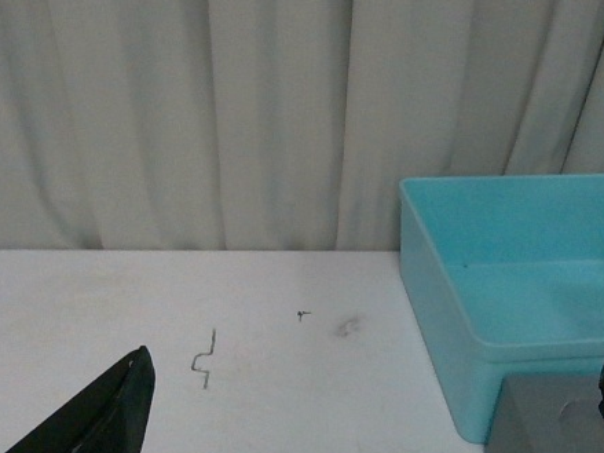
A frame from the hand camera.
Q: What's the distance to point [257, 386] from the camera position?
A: 437 mm
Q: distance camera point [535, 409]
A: 310 mm
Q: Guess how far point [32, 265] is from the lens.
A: 588 mm
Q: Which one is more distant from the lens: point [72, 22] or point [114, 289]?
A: point [114, 289]
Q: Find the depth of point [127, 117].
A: 502 mm
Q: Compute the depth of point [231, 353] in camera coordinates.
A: 470 mm
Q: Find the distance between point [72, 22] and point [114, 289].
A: 249 mm
